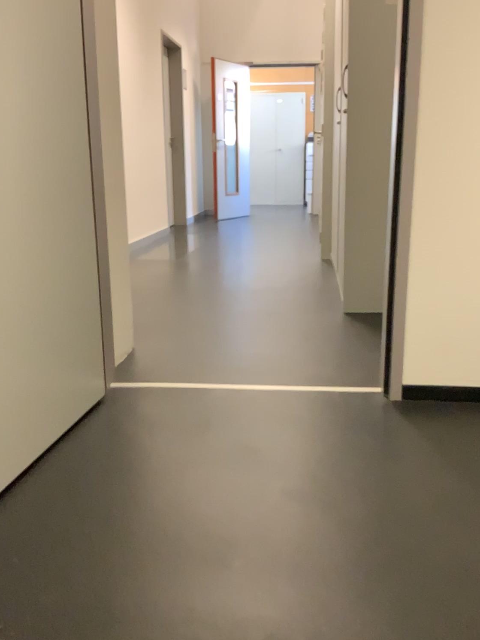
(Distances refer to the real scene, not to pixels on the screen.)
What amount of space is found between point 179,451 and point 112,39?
1545 mm

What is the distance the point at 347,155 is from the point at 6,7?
212cm

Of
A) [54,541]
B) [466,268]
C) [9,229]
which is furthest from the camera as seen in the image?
[466,268]

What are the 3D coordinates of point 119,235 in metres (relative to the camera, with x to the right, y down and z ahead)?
(-0.44, -0.31, 2.53)

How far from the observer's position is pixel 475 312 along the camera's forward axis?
2061 millimetres

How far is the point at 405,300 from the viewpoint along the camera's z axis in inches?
81.6

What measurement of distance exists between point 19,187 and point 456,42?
1.24m

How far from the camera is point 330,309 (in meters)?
3.46

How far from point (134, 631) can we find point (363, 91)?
281cm

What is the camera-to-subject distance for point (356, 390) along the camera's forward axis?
2.22 m

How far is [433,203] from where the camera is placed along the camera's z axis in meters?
2.00

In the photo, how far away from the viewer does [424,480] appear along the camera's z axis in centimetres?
159

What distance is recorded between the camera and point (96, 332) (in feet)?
7.09

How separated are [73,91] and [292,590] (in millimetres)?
1439

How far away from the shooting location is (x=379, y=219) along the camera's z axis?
3.32 meters

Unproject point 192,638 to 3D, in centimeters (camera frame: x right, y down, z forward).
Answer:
(-7, 49, 106)

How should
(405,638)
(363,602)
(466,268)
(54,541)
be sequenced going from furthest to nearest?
(466,268)
(54,541)
(363,602)
(405,638)

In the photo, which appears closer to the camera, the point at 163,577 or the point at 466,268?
the point at 163,577

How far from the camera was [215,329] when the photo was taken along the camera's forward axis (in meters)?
3.09

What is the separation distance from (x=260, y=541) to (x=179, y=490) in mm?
290

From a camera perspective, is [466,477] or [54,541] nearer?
[54,541]

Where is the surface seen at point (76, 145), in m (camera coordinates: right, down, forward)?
(-0.46, -0.49, 1.96)

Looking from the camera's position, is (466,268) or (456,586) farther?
(466,268)
